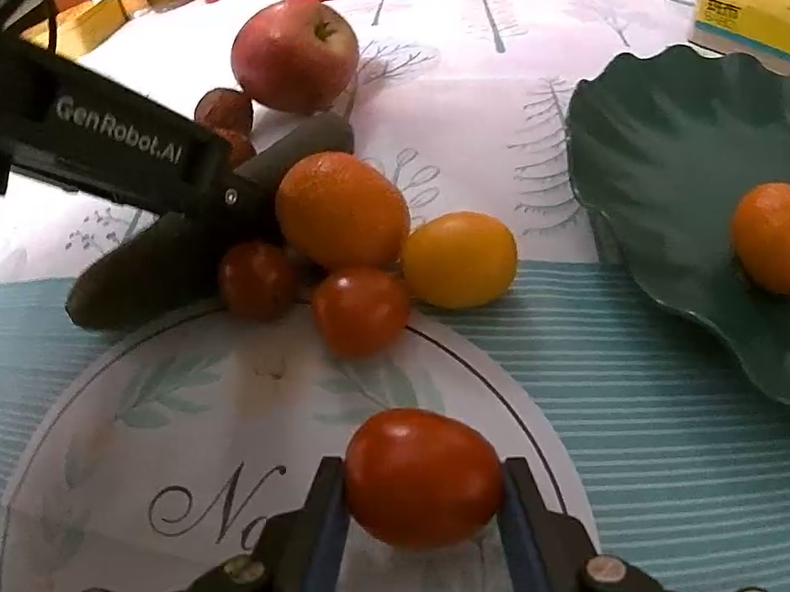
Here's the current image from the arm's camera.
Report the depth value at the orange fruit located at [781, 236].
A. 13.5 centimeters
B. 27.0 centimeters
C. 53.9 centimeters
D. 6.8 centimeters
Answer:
A.
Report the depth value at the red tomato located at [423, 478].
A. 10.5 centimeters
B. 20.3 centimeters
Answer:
A.
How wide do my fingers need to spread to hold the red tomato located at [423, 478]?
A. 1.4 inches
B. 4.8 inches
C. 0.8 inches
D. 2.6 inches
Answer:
A.
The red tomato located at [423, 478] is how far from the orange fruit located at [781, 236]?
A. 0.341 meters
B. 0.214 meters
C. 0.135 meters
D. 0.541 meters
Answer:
C.
